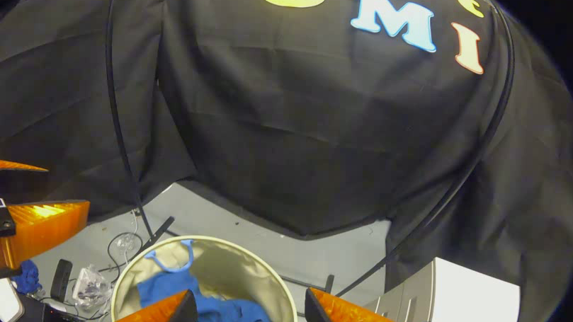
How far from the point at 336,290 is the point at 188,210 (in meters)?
0.932

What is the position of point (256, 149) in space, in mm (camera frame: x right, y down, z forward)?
(-135, -59, 1015)

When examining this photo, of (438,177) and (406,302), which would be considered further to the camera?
(438,177)

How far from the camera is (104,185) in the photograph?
0.767 meters

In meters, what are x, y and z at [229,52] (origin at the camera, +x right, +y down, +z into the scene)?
(-0.216, -0.535, 0.849)

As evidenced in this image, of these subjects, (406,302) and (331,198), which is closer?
(406,302)

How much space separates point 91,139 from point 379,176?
4.271 feet

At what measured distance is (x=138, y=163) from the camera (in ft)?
2.841

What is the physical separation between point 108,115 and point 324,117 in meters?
0.906

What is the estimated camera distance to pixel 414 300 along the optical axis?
37.5cm

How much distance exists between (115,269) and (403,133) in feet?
4.813

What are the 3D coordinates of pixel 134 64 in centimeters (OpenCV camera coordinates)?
(-64.4, -53.2, 77.2)

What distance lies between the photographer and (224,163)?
1.079 metres

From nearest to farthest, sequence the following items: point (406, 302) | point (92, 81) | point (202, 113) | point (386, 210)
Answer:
1. point (406, 302)
2. point (92, 81)
3. point (202, 113)
4. point (386, 210)

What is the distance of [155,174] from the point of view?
978mm

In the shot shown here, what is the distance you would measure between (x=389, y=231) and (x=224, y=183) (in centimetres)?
106.4

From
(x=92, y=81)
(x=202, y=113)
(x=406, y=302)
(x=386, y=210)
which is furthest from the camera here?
(x=386, y=210)

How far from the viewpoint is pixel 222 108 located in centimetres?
95.0

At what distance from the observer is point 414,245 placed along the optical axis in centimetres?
103.3

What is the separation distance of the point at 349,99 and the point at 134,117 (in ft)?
2.991

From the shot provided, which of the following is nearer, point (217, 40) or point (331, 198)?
point (217, 40)

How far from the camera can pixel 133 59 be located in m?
0.756

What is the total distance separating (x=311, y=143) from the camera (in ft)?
3.177
